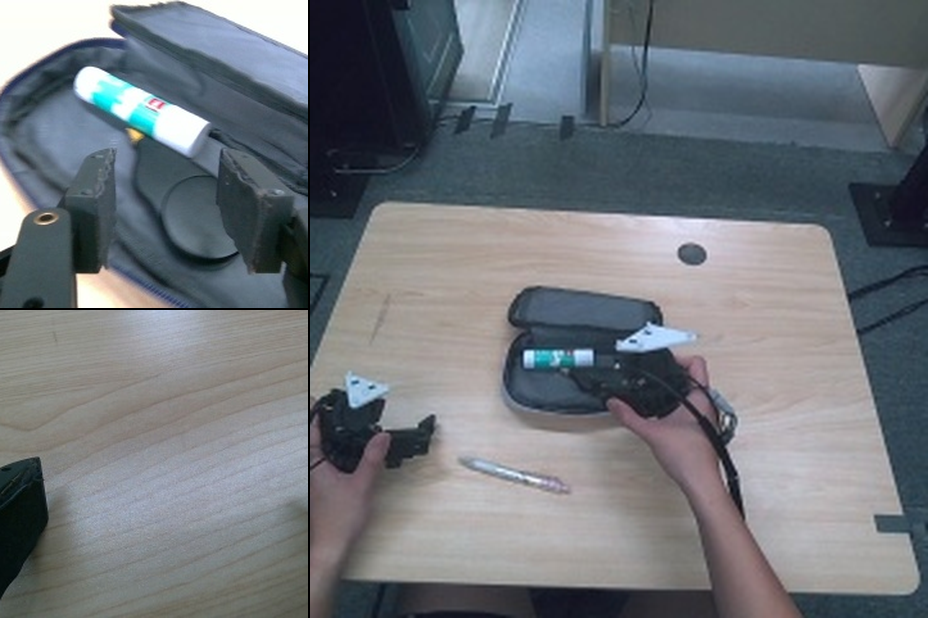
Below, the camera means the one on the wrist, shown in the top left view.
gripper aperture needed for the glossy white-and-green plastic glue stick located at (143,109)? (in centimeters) My estimate is 2.4 cm.
